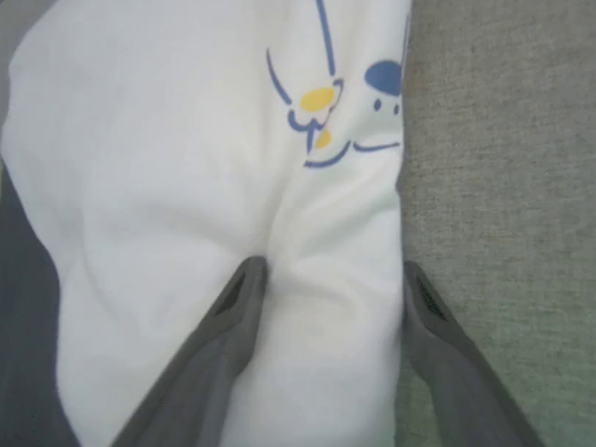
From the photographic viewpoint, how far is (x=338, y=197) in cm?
9.8

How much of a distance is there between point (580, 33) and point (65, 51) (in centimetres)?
19.0

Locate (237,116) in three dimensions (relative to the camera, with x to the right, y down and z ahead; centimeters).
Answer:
(-2.0, -3.5, 12.0)

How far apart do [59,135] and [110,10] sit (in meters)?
0.057

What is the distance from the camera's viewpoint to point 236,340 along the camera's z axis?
0.083 meters

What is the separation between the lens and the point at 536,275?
3.27 inches

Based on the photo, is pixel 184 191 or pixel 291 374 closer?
pixel 291 374

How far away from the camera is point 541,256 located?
0.083 metres

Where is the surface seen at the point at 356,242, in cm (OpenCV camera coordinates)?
(1.6, 0.5, 9.7)

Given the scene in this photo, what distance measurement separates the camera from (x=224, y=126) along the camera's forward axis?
12.1cm

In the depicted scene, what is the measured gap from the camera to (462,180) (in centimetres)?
9.6

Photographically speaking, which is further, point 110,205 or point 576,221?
point 110,205

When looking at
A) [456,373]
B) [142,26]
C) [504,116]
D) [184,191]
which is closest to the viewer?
[456,373]

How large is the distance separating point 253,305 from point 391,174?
5.1 cm

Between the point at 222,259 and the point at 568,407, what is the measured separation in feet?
0.325

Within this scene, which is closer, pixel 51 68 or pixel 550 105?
pixel 550 105

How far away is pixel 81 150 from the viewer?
0.482 ft

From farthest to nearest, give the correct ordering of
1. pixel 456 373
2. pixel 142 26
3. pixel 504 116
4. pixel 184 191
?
pixel 142 26 → pixel 184 191 → pixel 504 116 → pixel 456 373

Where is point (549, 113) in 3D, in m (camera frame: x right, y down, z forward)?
(0.064, -0.028, 0.088)

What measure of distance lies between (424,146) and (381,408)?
0.072 m

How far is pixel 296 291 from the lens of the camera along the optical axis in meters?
0.098

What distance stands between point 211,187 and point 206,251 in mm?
21

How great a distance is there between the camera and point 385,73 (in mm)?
100
